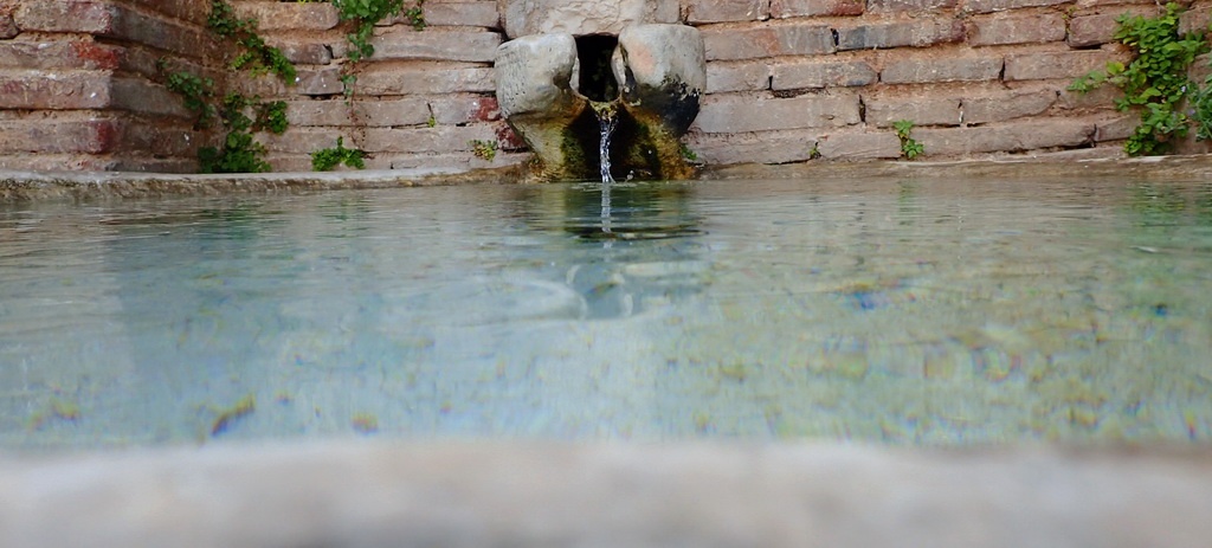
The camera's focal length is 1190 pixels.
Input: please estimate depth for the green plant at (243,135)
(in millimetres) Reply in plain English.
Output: Relative to the camera, the green plant at (243,135) sits at a depth of 2033 millimetres.
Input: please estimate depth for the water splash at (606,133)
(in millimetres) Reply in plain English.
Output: Relative to the camera, the water splash at (606,133) sits at a depth of 1856 millimetres.
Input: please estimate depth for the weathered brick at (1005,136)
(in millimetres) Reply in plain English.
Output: Relative to the camera, the weathered brick at (1005,136) sits at a depth of 1956 millimetres.
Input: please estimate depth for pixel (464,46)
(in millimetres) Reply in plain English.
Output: Relative to the camera, pixel (464,46) sits at a depth of 2016 millimetres.
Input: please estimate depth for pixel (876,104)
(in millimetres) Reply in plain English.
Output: Relative to the camera, pixel (876,104) sits at a depth of 1984 millimetres.
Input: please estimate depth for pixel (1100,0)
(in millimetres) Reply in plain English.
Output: Relative to the camera, pixel (1100,0) sits at a depth of 1911 millimetres.
